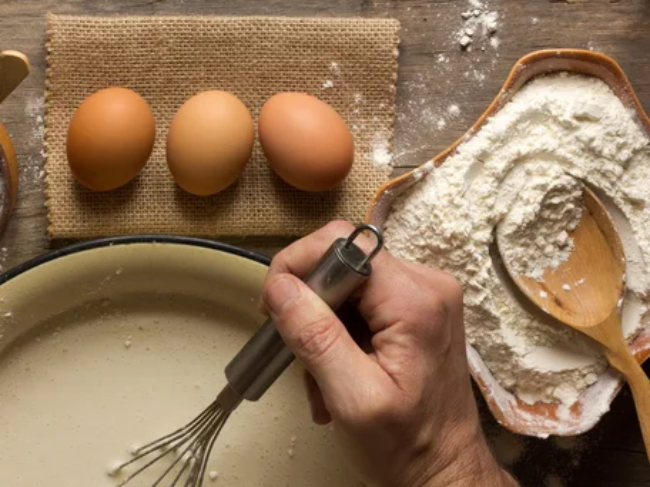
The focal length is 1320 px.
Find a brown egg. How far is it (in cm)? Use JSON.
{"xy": [210, 143], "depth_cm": 68.5}
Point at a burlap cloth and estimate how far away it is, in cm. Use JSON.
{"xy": [237, 71], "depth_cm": 73.0}
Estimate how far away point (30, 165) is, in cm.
73.4
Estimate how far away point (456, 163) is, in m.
0.694
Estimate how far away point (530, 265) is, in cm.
70.7
